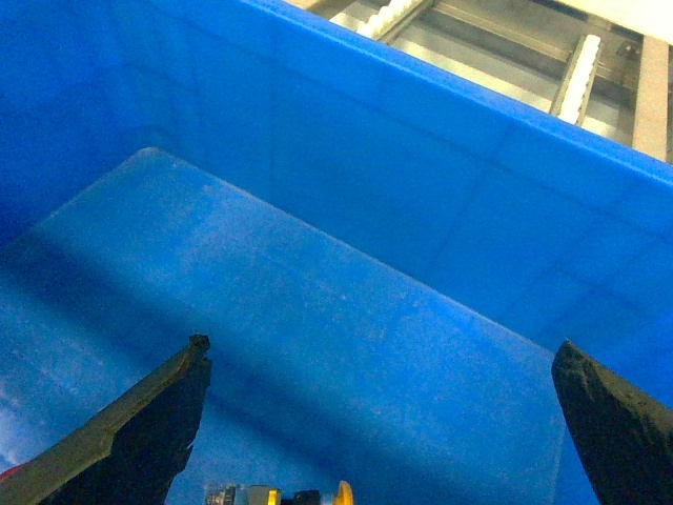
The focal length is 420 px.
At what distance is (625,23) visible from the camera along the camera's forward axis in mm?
689

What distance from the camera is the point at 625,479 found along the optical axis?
0.258 ft

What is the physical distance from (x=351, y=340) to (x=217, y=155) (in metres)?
0.18

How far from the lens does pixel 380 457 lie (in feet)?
0.86

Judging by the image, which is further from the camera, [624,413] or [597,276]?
[597,276]

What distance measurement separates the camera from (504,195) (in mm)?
234

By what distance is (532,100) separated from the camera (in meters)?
0.73

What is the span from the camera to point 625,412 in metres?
0.08

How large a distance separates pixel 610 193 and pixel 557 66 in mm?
659

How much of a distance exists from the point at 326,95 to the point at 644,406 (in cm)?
21.7

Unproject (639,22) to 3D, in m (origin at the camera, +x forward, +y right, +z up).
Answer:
(0.682, 0.486, 0.393)

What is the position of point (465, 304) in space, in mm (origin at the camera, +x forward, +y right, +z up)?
(322, 94, -32)

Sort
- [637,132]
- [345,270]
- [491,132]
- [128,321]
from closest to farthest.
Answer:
[491,132] < [128,321] < [345,270] < [637,132]

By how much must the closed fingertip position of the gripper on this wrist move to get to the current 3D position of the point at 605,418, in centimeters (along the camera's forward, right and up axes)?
(-1.9, 4.3, -0.8)

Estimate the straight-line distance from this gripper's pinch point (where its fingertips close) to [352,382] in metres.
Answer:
0.19

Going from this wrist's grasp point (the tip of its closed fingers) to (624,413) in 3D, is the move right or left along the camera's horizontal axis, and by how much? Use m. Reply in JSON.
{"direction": "right", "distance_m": 0.044}

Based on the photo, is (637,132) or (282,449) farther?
(637,132)

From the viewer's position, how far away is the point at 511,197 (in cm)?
23.3

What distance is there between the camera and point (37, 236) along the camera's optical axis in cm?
30.8

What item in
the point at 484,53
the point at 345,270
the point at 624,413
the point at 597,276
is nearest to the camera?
the point at 624,413

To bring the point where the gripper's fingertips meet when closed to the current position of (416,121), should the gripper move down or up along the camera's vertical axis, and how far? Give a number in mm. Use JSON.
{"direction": "up", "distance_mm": 100}

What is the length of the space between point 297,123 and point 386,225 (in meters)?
0.09

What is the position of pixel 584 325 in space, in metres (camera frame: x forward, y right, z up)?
(0.276, 0.160, -0.042)

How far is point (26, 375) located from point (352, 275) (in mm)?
220

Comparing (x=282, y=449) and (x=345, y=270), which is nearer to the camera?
(x=282, y=449)

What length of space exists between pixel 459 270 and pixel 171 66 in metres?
0.24

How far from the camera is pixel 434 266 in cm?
30.8
